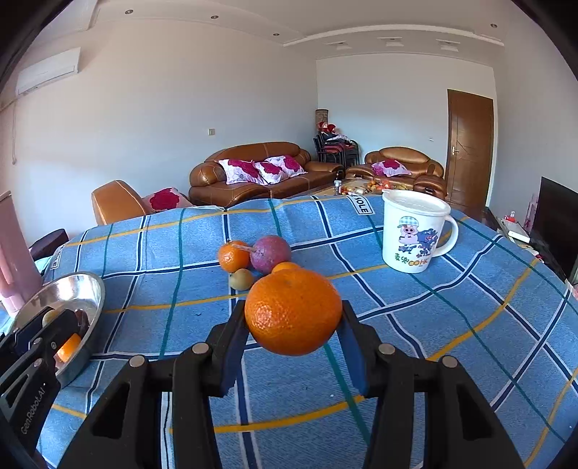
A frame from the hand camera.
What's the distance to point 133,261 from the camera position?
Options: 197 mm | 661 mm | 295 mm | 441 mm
295 mm
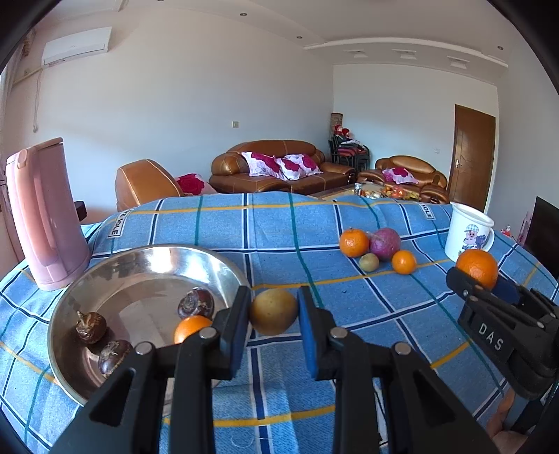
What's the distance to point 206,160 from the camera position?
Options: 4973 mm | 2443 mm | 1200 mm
2443 mm
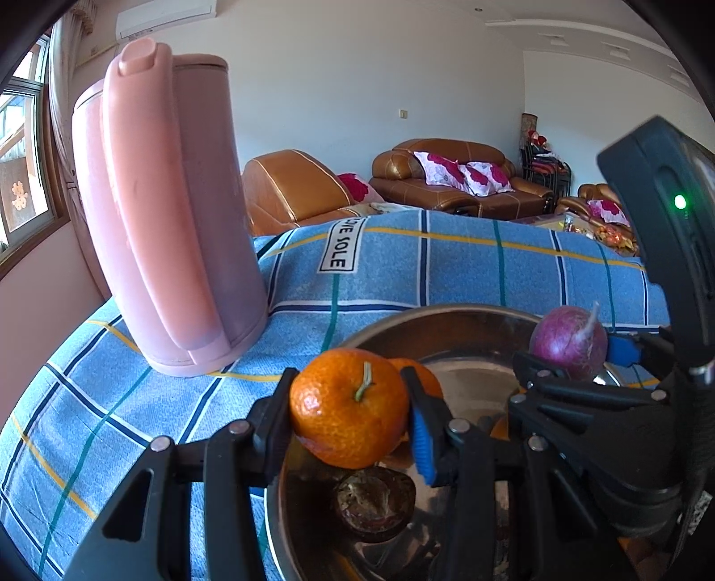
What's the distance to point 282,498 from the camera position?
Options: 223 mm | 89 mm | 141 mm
89 mm
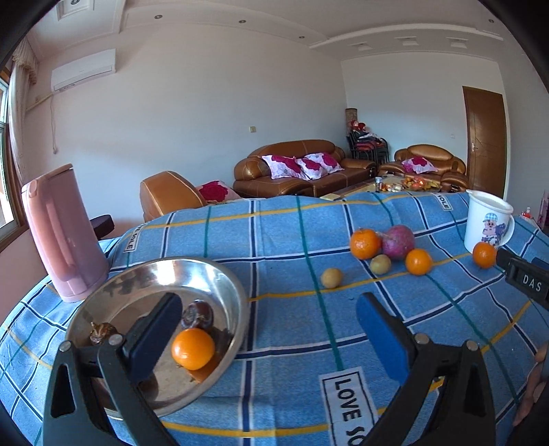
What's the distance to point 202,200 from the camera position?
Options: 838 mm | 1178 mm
1178 mm
